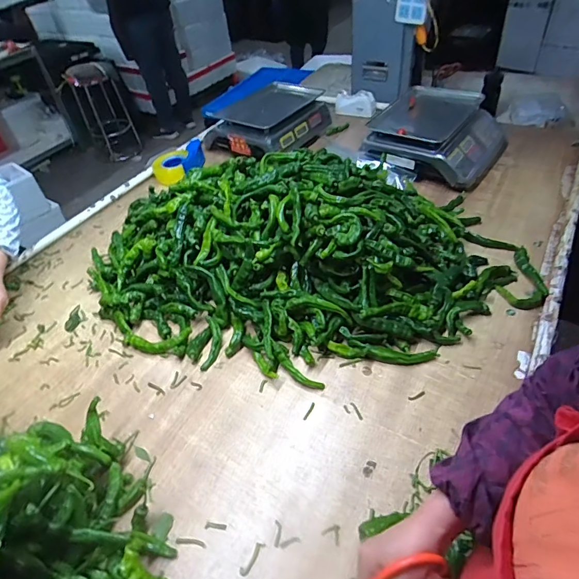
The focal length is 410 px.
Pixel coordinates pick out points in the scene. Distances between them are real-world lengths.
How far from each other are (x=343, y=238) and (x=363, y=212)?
81 mm

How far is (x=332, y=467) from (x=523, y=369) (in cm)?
38.7

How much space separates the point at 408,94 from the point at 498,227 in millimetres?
591

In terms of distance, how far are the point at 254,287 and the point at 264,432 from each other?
28.9 cm

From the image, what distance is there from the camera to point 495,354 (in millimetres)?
755

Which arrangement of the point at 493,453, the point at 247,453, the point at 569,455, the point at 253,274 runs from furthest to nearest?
the point at 253,274 > the point at 247,453 > the point at 493,453 > the point at 569,455

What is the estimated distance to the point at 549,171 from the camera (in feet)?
3.90

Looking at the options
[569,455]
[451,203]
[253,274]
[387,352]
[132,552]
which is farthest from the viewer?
[451,203]

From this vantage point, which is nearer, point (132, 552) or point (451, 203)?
point (132, 552)

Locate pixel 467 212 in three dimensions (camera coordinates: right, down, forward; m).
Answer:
(0.455, -0.198, 1.050)

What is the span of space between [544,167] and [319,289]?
869 mm

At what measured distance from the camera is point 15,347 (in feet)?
2.86

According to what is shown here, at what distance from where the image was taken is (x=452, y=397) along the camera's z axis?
27.54 inches

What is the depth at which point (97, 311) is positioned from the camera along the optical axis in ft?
3.05

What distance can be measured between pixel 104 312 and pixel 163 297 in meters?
0.14

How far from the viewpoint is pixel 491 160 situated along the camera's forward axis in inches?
47.64

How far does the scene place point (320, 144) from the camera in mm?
1311

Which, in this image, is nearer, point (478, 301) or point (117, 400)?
point (117, 400)

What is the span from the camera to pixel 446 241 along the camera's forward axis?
3.053 ft

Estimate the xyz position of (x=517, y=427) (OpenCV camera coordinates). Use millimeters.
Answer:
(237, 143, 425)

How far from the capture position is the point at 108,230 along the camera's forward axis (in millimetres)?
1176

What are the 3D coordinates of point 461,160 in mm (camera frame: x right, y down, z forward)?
(467, -351, 1117)

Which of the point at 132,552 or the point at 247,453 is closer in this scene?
the point at 132,552
